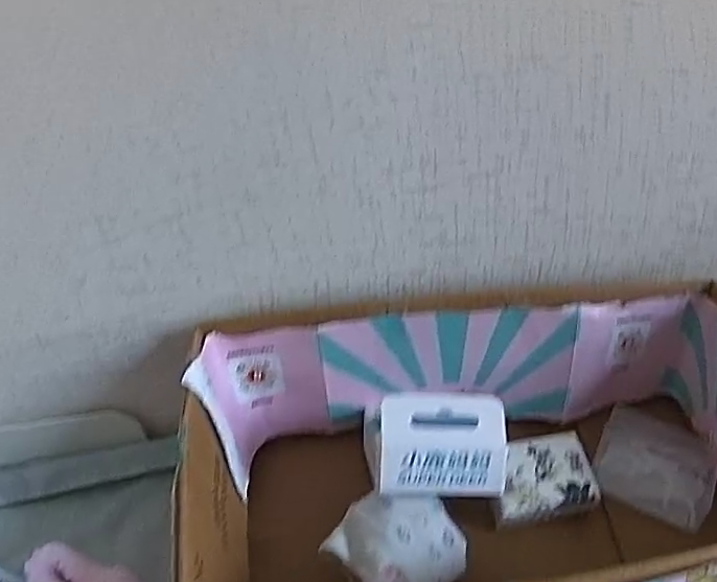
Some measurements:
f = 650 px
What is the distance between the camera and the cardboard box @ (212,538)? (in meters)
0.267 m
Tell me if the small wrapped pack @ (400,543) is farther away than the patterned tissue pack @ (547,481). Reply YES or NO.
NO
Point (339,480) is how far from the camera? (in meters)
0.364 m
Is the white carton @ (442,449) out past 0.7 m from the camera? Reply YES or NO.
NO
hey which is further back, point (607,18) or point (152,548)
Point (152,548)
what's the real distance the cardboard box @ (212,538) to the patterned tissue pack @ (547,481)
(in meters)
0.186 m
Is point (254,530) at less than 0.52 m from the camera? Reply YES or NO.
YES
